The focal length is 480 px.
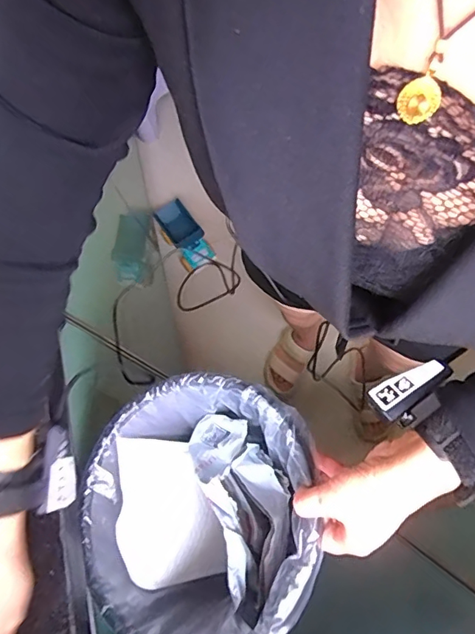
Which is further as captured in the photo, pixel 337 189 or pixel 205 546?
pixel 205 546

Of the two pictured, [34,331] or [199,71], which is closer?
[199,71]

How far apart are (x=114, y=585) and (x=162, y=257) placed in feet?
3.368

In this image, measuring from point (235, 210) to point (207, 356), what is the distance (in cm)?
124.5

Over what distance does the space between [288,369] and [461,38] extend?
3.803ft

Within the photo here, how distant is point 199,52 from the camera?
19.2 cm

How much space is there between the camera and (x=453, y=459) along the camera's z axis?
1.152 ft

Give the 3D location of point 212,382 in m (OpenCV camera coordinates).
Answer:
(-0.024, 0.063, 0.491)

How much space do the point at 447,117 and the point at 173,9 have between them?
0.120m

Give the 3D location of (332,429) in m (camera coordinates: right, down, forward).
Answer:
(0.301, 0.346, 1.557)

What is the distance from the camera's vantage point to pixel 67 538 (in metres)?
0.437

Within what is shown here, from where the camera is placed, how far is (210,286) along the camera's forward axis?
141.4 centimetres

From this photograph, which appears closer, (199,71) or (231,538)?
(199,71)

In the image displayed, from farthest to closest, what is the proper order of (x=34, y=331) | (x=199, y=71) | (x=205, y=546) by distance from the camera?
(x=205, y=546)
(x=34, y=331)
(x=199, y=71)

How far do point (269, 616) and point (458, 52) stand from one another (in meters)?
0.421

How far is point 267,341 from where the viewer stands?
1.479m

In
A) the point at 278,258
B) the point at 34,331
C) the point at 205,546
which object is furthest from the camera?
the point at 205,546

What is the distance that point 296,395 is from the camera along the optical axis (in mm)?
1564

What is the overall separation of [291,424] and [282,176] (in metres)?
0.276

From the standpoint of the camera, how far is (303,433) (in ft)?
1.485

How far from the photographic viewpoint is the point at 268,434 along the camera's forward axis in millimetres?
473

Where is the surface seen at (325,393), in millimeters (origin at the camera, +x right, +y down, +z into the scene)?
(287, 242, 1589)

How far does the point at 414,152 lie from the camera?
213 mm
